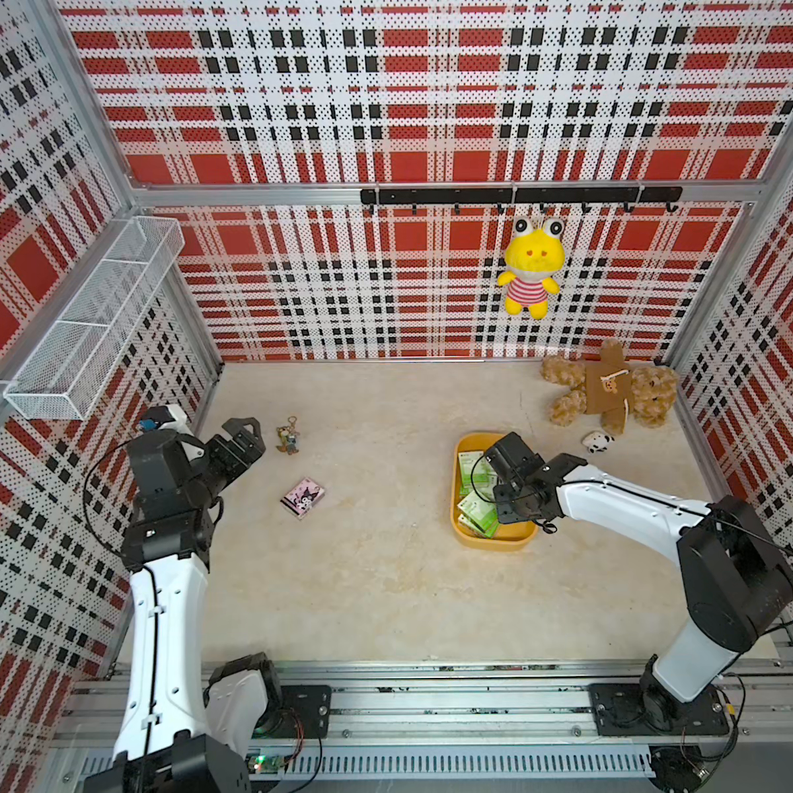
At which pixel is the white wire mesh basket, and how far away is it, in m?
(63, 373), 0.704 m
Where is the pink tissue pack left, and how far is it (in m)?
(306, 494), 0.972 m
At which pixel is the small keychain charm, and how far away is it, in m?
(289, 442), 1.070 m
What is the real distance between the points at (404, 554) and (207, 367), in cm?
71.4
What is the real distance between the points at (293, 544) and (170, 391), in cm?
46.7
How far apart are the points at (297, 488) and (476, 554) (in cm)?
37.8
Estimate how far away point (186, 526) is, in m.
0.528
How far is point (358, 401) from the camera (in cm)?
116.5
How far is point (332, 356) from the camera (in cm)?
128.6
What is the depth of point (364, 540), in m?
0.943
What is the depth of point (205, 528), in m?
0.554
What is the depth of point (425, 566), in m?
0.907
